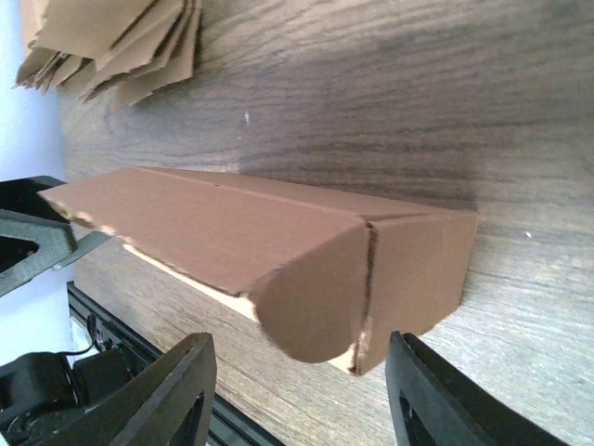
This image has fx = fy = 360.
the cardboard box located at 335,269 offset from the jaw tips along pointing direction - 14 mm
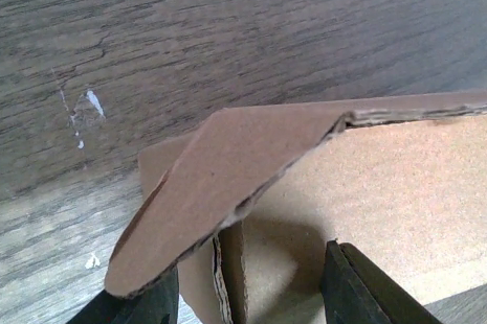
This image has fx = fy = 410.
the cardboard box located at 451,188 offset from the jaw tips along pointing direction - 20 mm
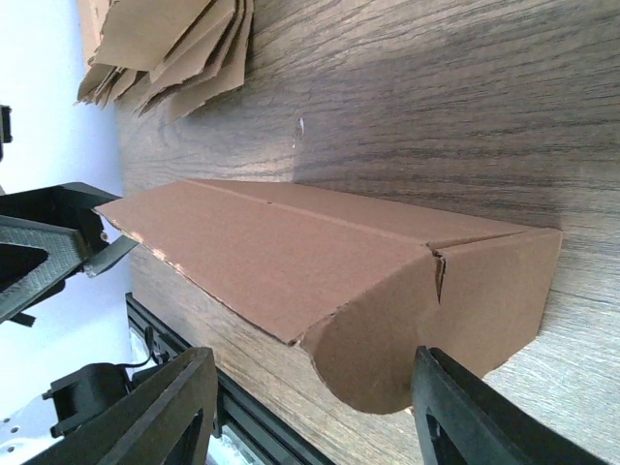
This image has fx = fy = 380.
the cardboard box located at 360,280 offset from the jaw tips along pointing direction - 6 mm
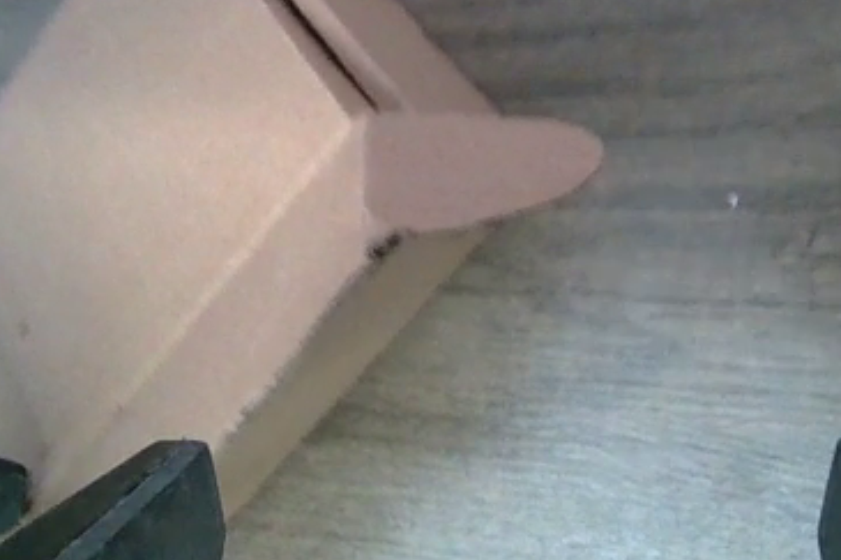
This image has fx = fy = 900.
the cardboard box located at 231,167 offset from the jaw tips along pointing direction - 80 mm
